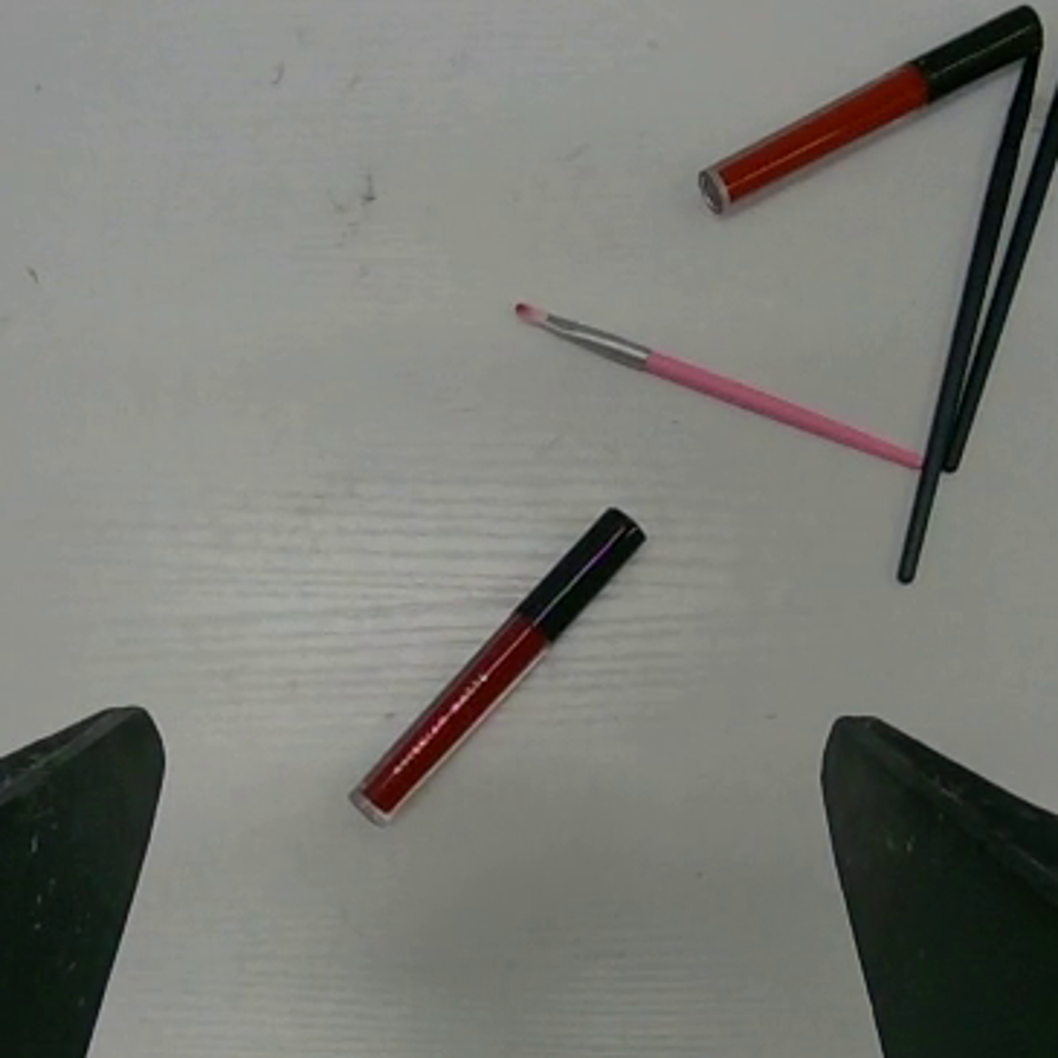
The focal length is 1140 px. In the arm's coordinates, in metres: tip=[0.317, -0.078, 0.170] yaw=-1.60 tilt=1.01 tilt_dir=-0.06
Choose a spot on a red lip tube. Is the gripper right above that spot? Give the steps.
Red lip tube: pixel (517, 647)
Spot straight below the gripper: (491, 744)
Error right in the picture ~ 0.006 m
Error up in the picture ~ 0.025 m
Picture right, in the arm's axes = (cos(yaw), sin(yaw)) = (cos(-1.60), sin(-1.60)) = (-0.029, -1.000)
Picture up, in the arm's axes = (-sin(yaw), cos(yaw)) = (1.000, -0.029)
Move = error right * picture right + error up * picture up = 0.006 * (-0.029, -1.000) + 0.025 * (1.000, -0.029) = (0.025, -0.007) m
New position = tip + move = (0.317, -0.078) + (0.025, -0.007) = (0.342, -0.085) m
Length of the move = sqrt(0.025**2 + (-0.007)**2) = 0.026 m
Lined up (within 0.02 m)? 0.026 >= 0.02, so no
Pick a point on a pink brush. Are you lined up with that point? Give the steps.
Pink brush: pixel (592, 340)
Spot straight below the gripper: (491, 744)
Error right in the picture ~ 0.027 m
Error up in the picture ~ 0.110 m
Picture right, in the arm's axes = (cos(yaw), sin(yaw)) = (cos(-1.60), sin(-1.60)) = (-0.029, -1.000)
Picture up, in the arm's axes = (-sin(yaw), cos(yaw)) = (1.000, -0.029)
Move = error right * picture right + error up * picture up = 0.027 * (-0.029, -1.000) + 0.110 * (1.000, -0.029) = (0.109, -0.030) m
New position = tip + move = (0.317, -0.078) + (0.109, -0.030) = (0.426, -0.108) m
Length of the move = sqrt(0.109**2 + (-0.030)**2) = 0.113 m
Lined up (within 0.02 m)? 0.113 >= 0.02, so no
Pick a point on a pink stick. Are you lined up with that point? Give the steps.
Pink stick: pixel (671, 369)
Spot straight below the gripper: (491, 744)
Error right in the picture ~ 0.048 m
Error up in the picture ~ 0.101 m
Picture right, in the arm's axes = (cos(yaw), sin(yaw)) = (cos(-1.60), sin(-1.60)) = (-0.029, -1.000)
Picture up, in the arm's axes = (-sin(yaw), cos(yaw)) = (1.000, -0.029)
Move = error right * picture right + error up * picture up = 0.048 * (-0.029, -1.000) + 0.101 * (1.000, -0.029) = (0.100, -0.051) m
New position = tip + move = (0.317, -0.078) + (0.100, -0.051) = (0.417, -0.129) m
Length of the move = sqrt(0.100**2 + (-0.051)**2) = 0.112 m
Lined up (within 0.02 m)? 0.112 >= 0.02, so no
